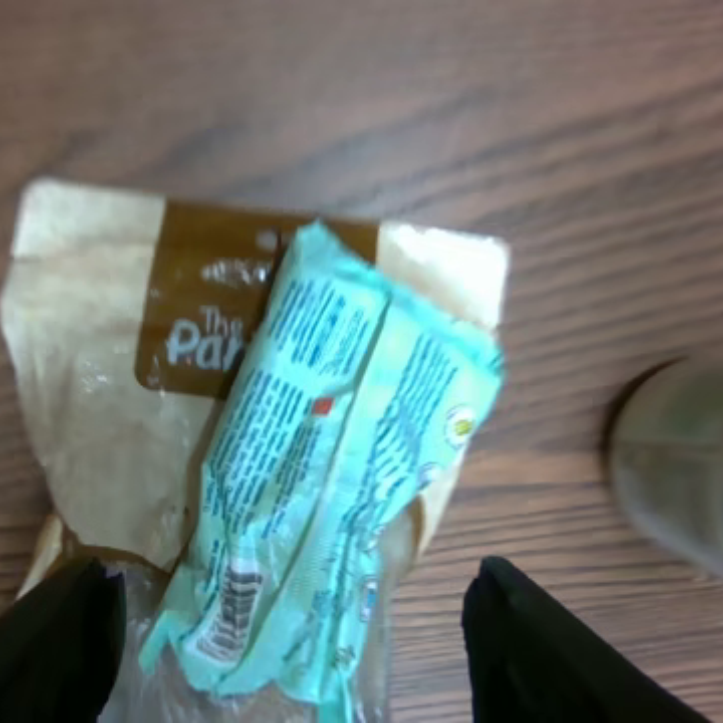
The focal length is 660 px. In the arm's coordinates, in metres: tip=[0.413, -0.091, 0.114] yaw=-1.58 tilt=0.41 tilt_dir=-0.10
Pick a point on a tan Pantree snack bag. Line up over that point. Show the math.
Tan Pantree snack bag: at (139, 278)
Spot straight below the gripper: (259, 487)
Offset right in the image ≈ -0.035 m
Offset up in the image ≈ 0.055 m
Image right, in the arm's axes = (cos(yaw), sin(yaw)) = (cos(-1.58), sin(-1.58)) = (-0.009, -1.000)
Image up, in the arm's axes = (-sin(yaw), cos(yaw)) = (1.000, -0.009)
Move = offset right × image right + offset up × image up = -0.035 × (-0.009, -1.000) + 0.055 × (1.000, -0.009) = (0.055, 0.035) m
Target = tip + move = (0.413, -0.091) + (0.055, 0.035) = (0.468, -0.056) m
Length of the move = √(0.055² + 0.035²) = 0.065 m
Lined up already (within 0.02 m)? 0.065 ≥ 0.02, so no
